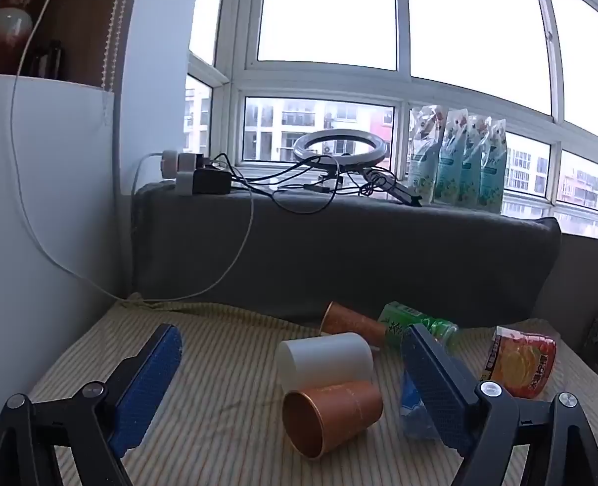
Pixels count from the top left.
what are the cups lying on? A striped fabric cover.
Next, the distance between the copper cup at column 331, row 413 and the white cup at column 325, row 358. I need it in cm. 7.8 centimeters
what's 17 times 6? 17 times 6 is 102.
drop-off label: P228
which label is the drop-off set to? The drop-off label is P228.
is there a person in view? No, nobody is visible in the photo.
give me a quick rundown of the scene Two dark gripper arms reach in over a bed-like surface with a striped cover, where cups, bottles and a red-orange packaged item are lying. Behind it is a grey padded ledge holding a ring light, cables and some tall printed bags. Large windows look out on neighbouring buildings.
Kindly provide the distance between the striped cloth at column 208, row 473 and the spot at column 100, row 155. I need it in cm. 50.7 centimeters
